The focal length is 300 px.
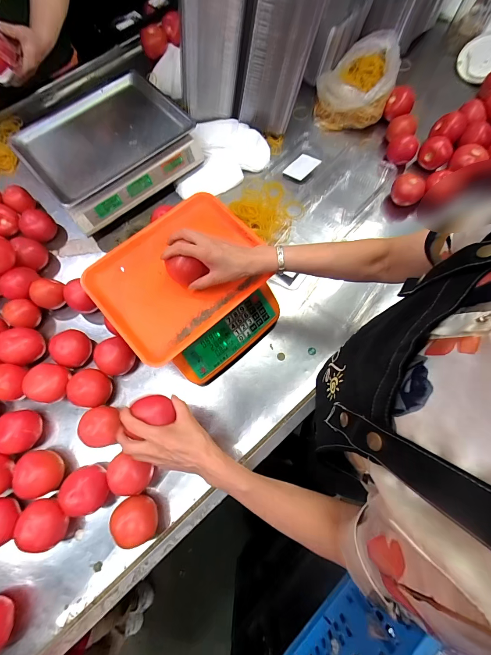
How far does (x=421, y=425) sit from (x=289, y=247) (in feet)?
1.09

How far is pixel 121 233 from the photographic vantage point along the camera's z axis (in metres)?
0.71

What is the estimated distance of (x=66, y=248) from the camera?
2.268 ft

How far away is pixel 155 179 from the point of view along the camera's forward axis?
0.69m

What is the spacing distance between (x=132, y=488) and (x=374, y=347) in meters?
0.45

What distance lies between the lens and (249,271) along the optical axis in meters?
0.47

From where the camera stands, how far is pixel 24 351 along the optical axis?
578 millimetres

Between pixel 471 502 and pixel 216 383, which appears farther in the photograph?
pixel 216 383

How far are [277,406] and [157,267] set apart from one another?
0.35 meters

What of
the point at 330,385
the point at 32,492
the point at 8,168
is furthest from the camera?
the point at 8,168

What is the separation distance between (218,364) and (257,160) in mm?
535

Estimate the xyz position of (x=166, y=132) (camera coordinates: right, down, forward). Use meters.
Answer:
(-0.178, -0.441, 0.672)

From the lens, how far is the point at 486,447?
0.18 meters

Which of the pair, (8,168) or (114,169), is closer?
(114,169)

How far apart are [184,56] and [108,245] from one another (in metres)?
0.49

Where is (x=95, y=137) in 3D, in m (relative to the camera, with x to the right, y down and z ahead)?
(-0.342, -0.433, 0.675)

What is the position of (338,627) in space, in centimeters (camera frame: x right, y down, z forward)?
(14.8, 47.8, 47.2)

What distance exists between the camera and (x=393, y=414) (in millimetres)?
248

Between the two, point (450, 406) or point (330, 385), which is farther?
point (330, 385)

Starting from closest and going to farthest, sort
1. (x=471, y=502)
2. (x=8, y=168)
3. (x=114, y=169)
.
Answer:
(x=471, y=502) < (x=114, y=169) < (x=8, y=168)

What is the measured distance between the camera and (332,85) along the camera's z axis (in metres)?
0.71

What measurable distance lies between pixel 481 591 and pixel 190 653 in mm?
1503

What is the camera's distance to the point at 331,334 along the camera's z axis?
637 millimetres
